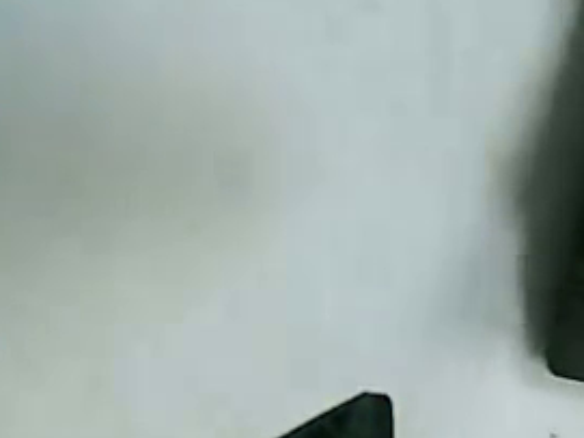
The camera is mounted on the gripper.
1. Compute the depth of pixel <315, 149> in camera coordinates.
0.190 m.
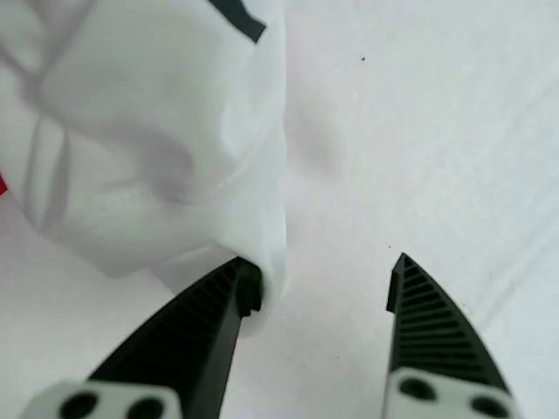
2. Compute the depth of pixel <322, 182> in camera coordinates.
0.151 m.
